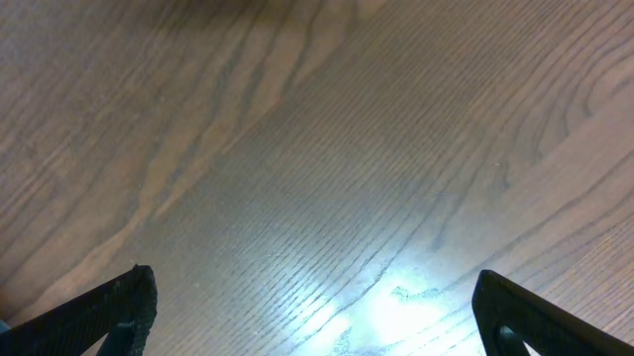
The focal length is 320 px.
1. What's the 3D distance the surface at (368, 43) to the wood-grain table at pixel (317, 148)?
0.088 metres
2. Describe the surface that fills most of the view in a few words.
A wood-grain surface
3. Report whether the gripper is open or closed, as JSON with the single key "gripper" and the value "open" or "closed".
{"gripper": "open"}
4. what is distance of the wood-grain table at pixel (317, 148) to the camera
0.252 metres
5. Estimate the distance between the camera and the surface at (282, 63).
0.241 metres
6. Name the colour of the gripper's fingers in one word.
Black
